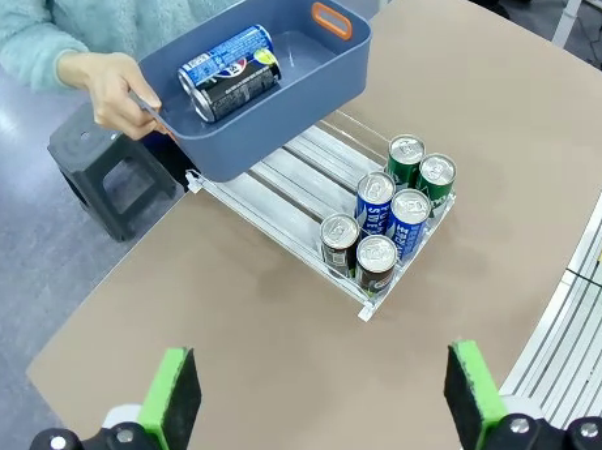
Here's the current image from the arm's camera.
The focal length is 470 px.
Along the viewing direction, how far away is the bin @ <328, 67>? Round it.
56 cm
what is distance between the surface at <250, 183> and the bin @ <328, 67>
Round it.
29 cm
When you look at this picture and think about how far things are from the camera, which would you say is nearer, the surface at <319, 432> or the surface at <250, 183>?
the surface at <319, 432>
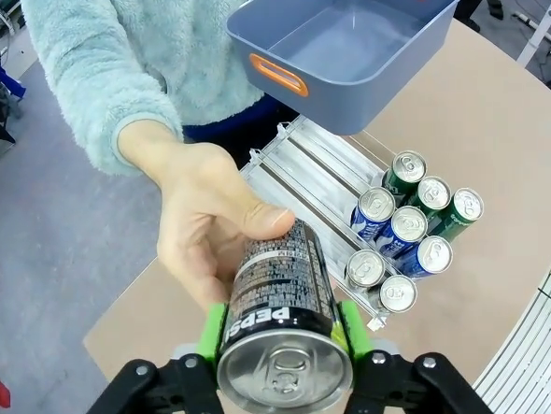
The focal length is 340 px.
Along the viewing direction, how far away is the surface at <40, 230>? Round it.
169 cm
what is distance between the surface at <421, 83> and the black Pepsi can @ <278, 309>
Round it.
70 cm
When you look at this picture and think about how far things are from the camera, which would you say is nearer, the black Pepsi can @ <278, 309> or the surface at <183, 19>?
the black Pepsi can @ <278, 309>
